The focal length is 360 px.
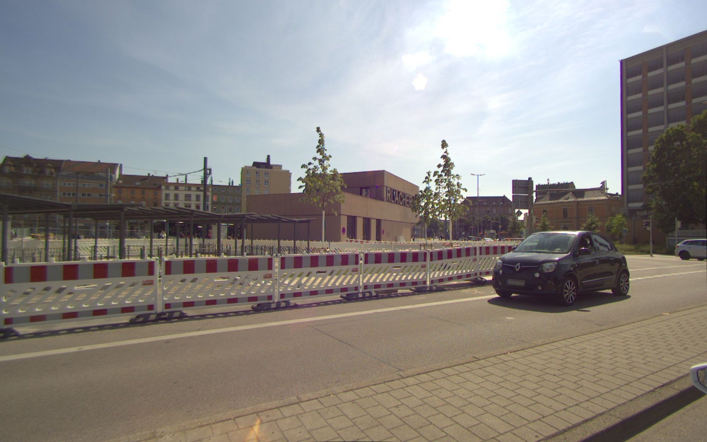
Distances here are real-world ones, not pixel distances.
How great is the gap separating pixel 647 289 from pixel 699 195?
1891 inches

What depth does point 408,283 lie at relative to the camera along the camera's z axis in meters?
9.84

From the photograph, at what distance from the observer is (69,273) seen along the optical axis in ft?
19.5

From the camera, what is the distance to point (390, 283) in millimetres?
9420

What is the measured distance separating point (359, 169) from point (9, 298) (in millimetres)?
30399

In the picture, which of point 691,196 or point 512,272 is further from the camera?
point 691,196

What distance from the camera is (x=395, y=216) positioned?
1534 inches

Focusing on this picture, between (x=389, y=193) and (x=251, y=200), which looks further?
(x=389, y=193)

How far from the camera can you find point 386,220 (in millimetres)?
36297

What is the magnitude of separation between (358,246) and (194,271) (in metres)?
17.3

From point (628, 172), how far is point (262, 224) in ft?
263

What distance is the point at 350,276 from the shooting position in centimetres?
1193

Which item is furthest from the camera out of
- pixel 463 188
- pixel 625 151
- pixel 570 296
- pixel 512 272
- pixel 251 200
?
pixel 625 151

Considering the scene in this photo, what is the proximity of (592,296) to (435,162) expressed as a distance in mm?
10451

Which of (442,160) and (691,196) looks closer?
(442,160)

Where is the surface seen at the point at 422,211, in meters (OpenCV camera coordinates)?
(4.34, -0.74, 23.57)

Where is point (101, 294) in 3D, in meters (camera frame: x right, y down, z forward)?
(-6.07, 1.61, 8.64)

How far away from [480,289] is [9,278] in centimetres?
949

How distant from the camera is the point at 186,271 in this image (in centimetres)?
685

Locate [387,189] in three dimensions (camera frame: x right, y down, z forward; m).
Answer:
(3.20, -3.37, 36.82)

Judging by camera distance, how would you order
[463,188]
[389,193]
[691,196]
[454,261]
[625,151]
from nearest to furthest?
[454,261] < [463,188] < [389,193] < [691,196] < [625,151]

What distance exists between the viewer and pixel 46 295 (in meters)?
8.29

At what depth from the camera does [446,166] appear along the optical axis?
57.1 feet
